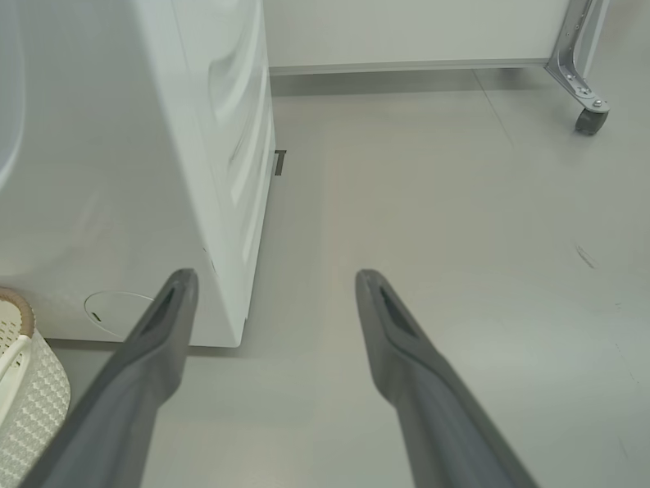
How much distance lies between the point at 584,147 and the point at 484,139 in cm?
18.0

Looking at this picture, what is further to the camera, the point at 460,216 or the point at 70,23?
the point at 460,216

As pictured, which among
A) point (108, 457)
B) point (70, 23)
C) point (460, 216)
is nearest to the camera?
point (108, 457)

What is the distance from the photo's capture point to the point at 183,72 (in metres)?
0.286

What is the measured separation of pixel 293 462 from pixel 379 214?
433 millimetres

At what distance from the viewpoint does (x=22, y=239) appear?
1.081 ft

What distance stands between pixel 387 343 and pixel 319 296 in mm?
490

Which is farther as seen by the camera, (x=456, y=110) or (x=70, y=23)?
(x=456, y=110)

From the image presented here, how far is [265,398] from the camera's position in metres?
0.461

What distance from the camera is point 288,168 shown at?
825 millimetres

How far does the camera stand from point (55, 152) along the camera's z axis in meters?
0.270

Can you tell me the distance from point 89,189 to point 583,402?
0.549 metres

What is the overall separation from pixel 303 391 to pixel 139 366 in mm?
424

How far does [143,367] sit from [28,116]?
26.9 cm

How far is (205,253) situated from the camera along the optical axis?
0.353 metres

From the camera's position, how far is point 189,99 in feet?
0.977

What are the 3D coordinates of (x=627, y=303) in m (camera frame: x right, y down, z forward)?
(0.394, 0.079, 0.578)

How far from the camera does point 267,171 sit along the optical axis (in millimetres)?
739

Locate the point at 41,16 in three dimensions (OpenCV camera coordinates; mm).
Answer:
(-161, -131, 211)

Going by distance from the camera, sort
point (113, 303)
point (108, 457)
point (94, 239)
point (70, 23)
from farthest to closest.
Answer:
point (113, 303), point (94, 239), point (70, 23), point (108, 457)

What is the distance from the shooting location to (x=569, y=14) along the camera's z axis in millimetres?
916

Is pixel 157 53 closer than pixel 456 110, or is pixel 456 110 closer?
pixel 157 53

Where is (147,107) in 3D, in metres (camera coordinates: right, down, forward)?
(-0.117, -0.091, 0.253)
